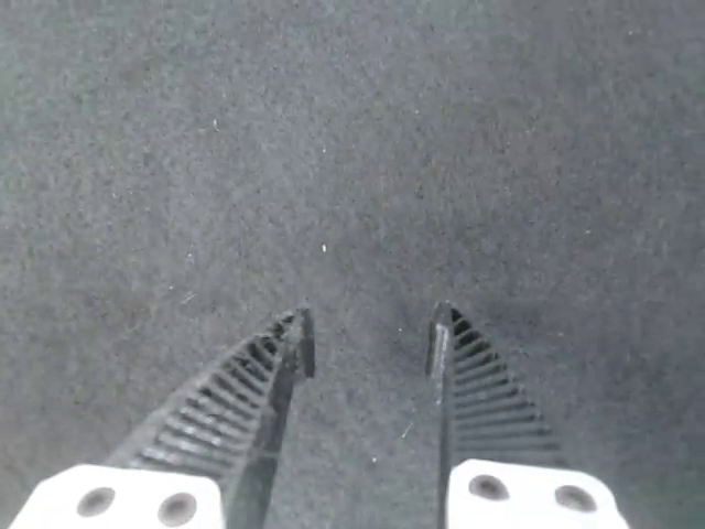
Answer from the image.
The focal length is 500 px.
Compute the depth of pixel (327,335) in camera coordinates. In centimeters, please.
14.4
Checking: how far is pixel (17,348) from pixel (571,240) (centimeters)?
17.1
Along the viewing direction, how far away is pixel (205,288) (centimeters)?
14.9
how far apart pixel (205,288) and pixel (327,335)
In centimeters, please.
3.9
